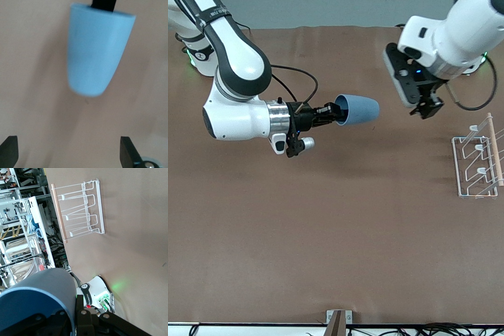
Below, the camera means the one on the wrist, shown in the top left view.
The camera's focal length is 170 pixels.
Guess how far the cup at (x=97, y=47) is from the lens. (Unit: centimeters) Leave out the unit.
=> 19.3
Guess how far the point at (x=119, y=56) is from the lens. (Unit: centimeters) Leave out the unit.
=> 21.3
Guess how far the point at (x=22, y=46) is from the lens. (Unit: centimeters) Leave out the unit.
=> 52.4
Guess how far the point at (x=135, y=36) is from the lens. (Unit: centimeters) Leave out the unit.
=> 62.3
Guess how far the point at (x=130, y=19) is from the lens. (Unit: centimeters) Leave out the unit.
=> 18.4
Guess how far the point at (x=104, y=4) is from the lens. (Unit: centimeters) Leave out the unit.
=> 20.9
